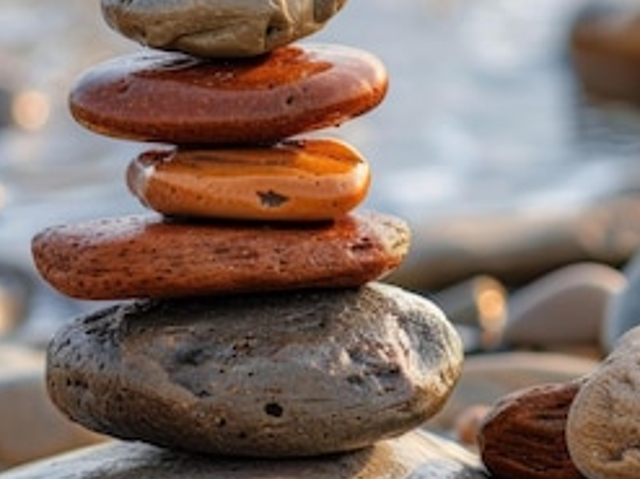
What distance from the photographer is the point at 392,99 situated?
11690 millimetres

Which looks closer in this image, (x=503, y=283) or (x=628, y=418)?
(x=628, y=418)

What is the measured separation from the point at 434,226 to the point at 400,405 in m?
4.50

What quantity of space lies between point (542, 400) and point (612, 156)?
6.13 meters

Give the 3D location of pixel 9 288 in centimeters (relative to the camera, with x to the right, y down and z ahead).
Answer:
(-124, 20, 929)

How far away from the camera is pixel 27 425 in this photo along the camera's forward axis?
6.41 meters

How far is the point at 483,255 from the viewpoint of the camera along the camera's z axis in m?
8.74

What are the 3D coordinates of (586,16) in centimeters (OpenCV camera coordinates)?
(142, -119, 1216)

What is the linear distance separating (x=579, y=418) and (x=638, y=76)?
7.71 m

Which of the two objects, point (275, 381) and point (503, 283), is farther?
point (503, 283)

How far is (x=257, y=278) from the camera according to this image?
446 cm

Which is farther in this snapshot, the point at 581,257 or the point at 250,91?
the point at 581,257

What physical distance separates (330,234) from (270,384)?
33 centimetres

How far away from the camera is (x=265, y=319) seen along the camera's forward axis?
14.8ft

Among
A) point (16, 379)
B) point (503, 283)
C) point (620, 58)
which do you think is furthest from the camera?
point (620, 58)

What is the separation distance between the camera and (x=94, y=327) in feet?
15.3

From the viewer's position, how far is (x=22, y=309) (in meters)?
9.11

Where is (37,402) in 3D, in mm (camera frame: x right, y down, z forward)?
(-781, 452, 6430)

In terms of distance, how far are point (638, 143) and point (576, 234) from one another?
7.17 feet

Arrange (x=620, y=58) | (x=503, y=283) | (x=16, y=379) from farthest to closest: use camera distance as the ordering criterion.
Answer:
(x=620, y=58)
(x=503, y=283)
(x=16, y=379)

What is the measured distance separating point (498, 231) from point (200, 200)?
4.56 meters

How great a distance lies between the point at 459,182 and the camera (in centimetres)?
1030

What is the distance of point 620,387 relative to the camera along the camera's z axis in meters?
4.23
